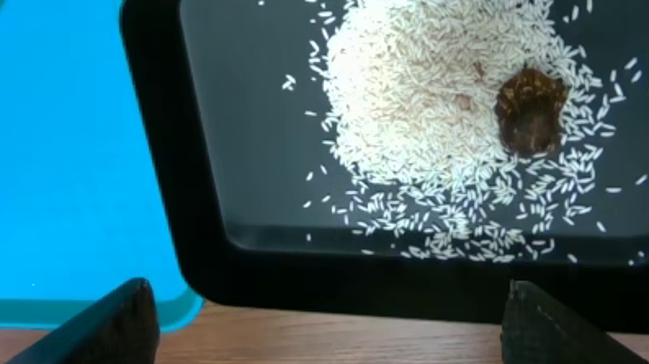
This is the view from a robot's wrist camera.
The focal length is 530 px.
Q1. Tell the distance of the fingers tips to the black tray seen at 162,150. [mm] Answer in a sentence.
A1. The distance separating the black tray seen at 162,150 from the fingertips is 210 mm.

Q2. How deep is the brown scrap seen at 530,108 relative to the fingertips, in the gripper's pointing direction (mm)? Answer in a sentence.
A2. Depth-wise, along the approach, the brown scrap seen at 530,108 lies in front of the fingers by 153 mm.

Q3. Give me the side offset to the brown scrap seen at 530,108, measured from the fingertips. [mm] Answer in a sentence.
A3. The left/right gap between the gripper fingers and the brown scrap seen at 530,108 measures 93 mm to the right.

